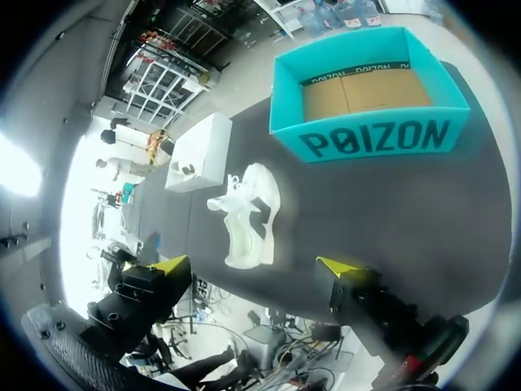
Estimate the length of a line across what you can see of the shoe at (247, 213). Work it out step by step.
Physical span ≈ 24.2 cm
Edges: (236, 176), (264, 263)
Apparent span = √((264 - 236)² + (263 - 176)²) = 91 px
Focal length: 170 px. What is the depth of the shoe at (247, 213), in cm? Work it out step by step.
Distance = focal length × physical span / apparent span = 170 × 24.2 / 91 = 45.2 cm
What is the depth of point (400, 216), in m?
0.25
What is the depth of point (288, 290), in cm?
38.6
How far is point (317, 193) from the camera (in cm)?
39.6
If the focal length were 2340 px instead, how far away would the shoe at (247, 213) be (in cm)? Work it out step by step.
Distance = focal length × physical span / apparent span = 2340 × 24.2 / 91 = 622.3 cm
